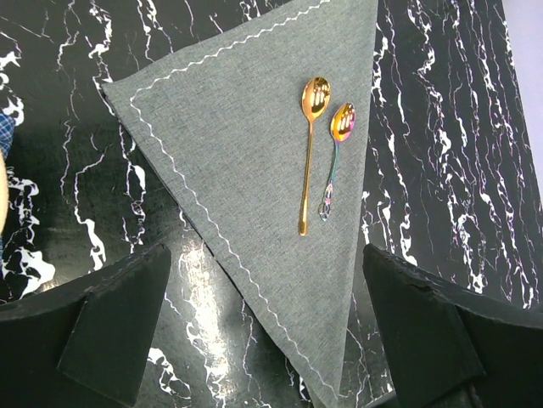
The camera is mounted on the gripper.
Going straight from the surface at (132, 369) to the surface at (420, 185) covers 52.1 cm.
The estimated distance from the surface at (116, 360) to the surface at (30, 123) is 31.7 cm.
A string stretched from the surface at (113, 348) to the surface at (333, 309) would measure 38.7 cm.
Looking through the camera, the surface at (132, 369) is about 10.7 cm away.
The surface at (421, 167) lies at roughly 53.8 cm from the camera.
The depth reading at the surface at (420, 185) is 53.4 cm.
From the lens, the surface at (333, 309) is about 44.5 cm away.
